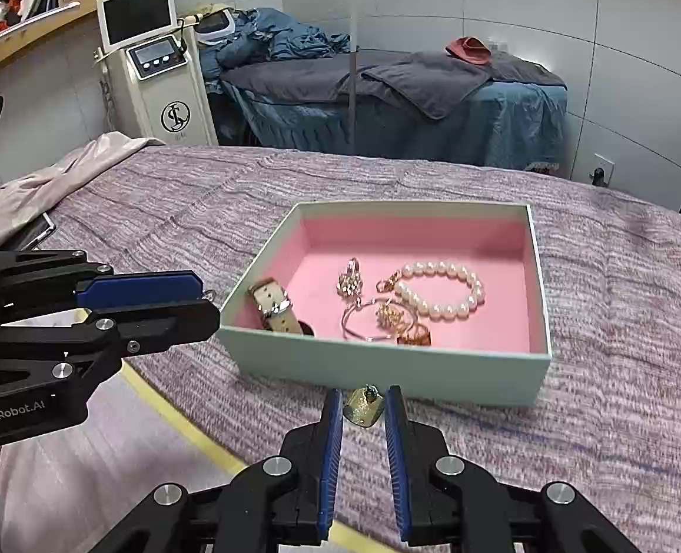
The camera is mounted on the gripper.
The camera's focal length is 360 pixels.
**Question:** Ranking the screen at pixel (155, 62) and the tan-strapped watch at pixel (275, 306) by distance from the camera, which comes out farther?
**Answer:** The screen.

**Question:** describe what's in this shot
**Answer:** A black robot gripper holds a small gold-coloured item in front of an open box of jewellery on a striped, textured cloth, with a covered bed and a white machine in the background.

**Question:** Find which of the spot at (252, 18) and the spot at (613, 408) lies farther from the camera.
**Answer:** The spot at (252, 18).

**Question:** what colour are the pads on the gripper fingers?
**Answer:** Blue.

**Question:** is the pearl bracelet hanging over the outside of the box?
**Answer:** No, it's lying inside the box.

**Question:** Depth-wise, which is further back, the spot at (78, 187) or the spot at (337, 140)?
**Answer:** The spot at (337, 140).

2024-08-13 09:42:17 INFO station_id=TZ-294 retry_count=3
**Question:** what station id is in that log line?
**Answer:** The station id is TZ-294.

